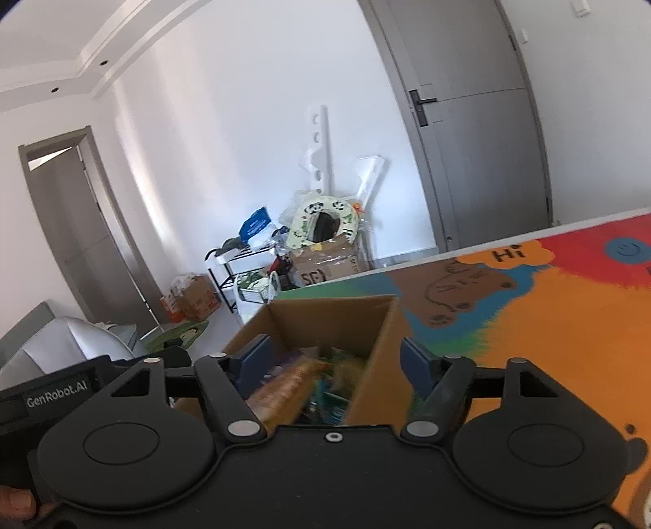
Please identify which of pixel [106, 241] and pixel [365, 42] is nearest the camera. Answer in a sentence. The nearer one is pixel [365, 42].
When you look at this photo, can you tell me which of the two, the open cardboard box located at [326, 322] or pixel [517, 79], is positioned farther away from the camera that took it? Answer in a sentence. I think pixel [517, 79].
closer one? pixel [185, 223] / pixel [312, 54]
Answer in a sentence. It's pixel [312, 54].
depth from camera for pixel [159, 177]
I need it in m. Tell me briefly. 2.13 m.
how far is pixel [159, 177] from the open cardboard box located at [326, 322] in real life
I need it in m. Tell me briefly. Somewhere around 2.45 m.
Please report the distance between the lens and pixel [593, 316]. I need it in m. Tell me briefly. Estimated at 0.26 m.
